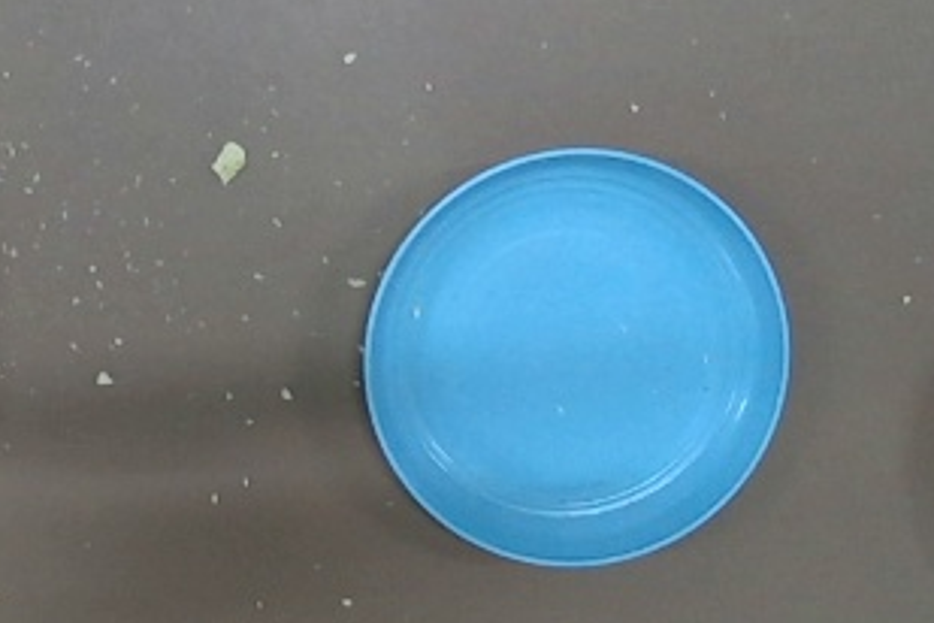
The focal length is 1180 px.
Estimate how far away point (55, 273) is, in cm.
56.8
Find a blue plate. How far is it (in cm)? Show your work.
Location: (575, 337)
Edge pixels: (367, 356), (787, 356)
Size in pixels = 787 − 367 = 420 px
Actual size ≈ 19.7 cm
Depth = focal length × actual size / size in pixels = 1180 × 19.7 / 420 = 55.3 cm
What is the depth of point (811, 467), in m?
0.575
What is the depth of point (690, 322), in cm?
56.0
